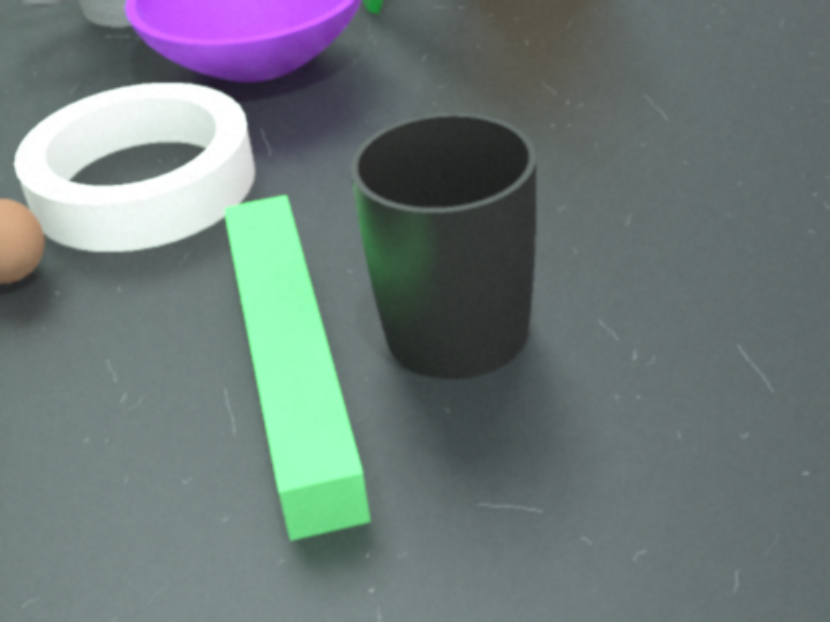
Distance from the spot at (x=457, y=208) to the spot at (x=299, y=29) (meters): 0.23
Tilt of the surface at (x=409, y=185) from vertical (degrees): 2
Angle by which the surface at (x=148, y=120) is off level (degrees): 90
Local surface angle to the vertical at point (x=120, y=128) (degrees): 0
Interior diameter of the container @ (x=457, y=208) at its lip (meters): 0.06
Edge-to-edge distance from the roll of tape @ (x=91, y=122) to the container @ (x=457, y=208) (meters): 0.10
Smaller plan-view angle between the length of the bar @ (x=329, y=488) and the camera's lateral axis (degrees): 77
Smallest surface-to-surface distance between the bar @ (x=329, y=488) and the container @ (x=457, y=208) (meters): 0.02
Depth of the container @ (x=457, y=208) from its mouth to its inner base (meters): 0.07
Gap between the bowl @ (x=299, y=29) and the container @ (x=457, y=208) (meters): 0.16
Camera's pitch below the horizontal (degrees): 39
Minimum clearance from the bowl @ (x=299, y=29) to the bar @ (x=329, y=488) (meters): 0.11
